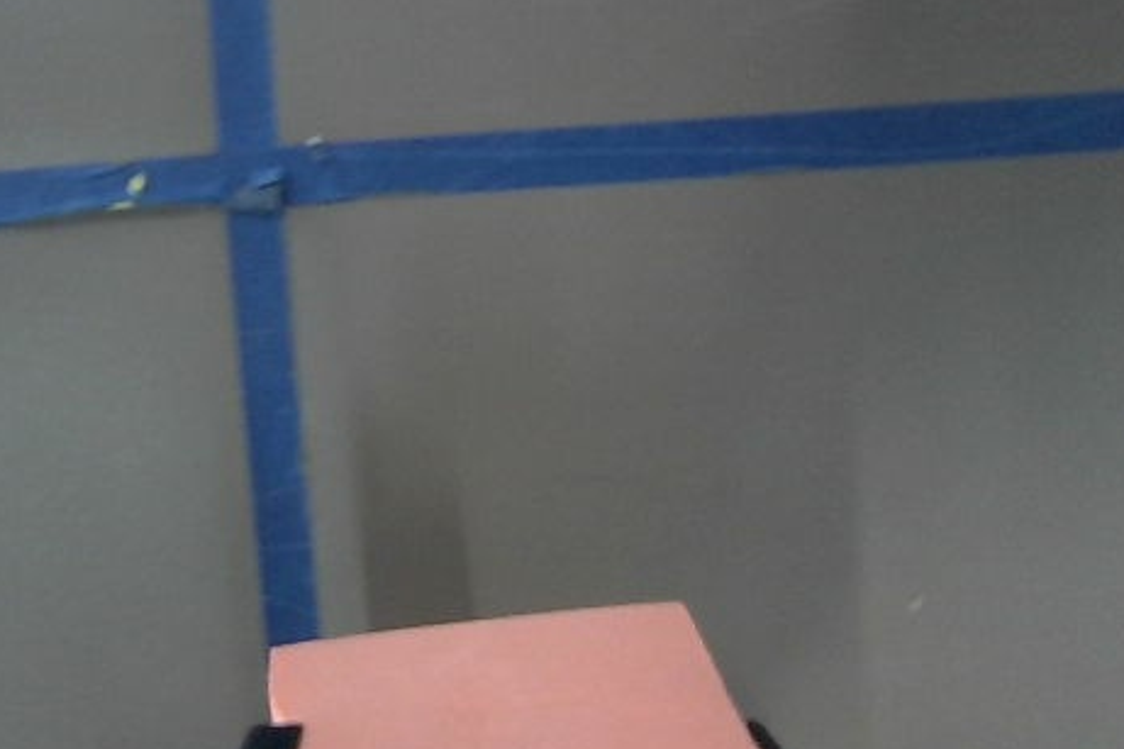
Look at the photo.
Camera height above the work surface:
8 inches
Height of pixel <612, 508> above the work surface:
0 inches
